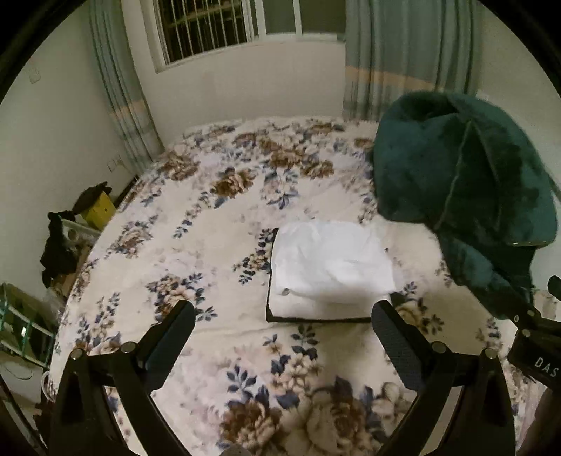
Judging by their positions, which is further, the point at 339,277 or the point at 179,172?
the point at 179,172

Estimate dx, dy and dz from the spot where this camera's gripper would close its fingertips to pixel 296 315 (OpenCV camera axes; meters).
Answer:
(0.024, 0.119, 0.289)

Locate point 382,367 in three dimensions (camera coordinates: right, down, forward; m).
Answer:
(0.214, 0.279, 0.380)

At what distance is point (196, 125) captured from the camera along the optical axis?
143.3 centimetres

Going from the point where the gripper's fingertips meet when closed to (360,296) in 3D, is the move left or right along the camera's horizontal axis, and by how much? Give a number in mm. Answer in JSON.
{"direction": "right", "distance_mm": 147}

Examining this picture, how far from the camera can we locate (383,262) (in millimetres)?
413

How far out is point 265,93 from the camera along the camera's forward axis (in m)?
1.190

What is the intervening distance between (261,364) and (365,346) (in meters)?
0.231

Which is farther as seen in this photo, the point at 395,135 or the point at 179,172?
the point at 179,172

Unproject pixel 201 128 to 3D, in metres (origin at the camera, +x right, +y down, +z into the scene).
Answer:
(-0.528, -0.699, 1.176)

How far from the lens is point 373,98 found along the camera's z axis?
102.1 centimetres

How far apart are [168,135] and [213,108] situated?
1.747 ft

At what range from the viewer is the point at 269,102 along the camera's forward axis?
123.7cm

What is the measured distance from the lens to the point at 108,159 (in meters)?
1.368

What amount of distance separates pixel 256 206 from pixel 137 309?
0.480 metres

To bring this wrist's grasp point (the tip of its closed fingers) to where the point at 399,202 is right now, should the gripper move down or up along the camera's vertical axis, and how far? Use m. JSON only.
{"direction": "up", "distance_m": 0.140}

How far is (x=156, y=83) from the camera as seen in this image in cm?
115.2

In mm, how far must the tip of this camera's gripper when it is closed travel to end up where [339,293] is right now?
296

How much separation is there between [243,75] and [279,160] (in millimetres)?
850

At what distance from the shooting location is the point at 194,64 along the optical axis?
1.052 meters

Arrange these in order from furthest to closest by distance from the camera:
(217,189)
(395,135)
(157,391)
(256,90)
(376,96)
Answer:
(256,90), (376,96), (217,189), (395,135), (157,391)

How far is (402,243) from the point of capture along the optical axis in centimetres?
56.4

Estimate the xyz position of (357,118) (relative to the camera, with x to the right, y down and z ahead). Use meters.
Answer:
(0.437, -0.731, 1.120)

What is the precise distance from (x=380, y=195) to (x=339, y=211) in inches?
5.52

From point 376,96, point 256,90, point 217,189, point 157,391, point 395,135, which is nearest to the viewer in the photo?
point 157,391

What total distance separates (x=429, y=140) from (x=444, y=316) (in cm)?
55.5

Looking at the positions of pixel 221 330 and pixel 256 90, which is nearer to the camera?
pixel 221 330
